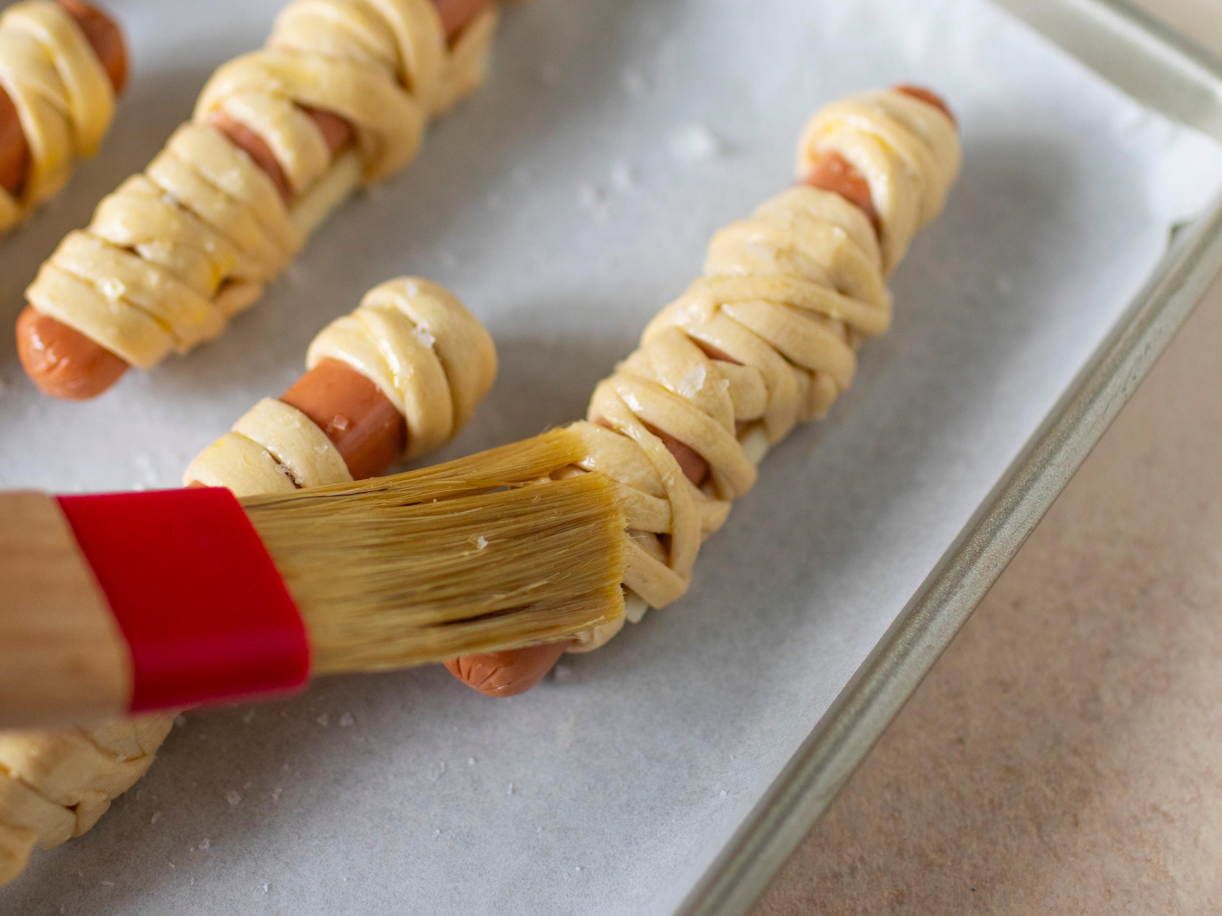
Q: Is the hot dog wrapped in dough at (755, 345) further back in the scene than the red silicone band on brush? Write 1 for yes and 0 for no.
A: 1
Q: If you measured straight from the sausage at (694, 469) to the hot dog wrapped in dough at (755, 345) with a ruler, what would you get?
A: 24 mm
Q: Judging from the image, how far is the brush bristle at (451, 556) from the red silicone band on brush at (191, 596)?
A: 42 mm
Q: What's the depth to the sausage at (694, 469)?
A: 320 mm
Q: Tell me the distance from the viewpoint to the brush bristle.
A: 281 mm
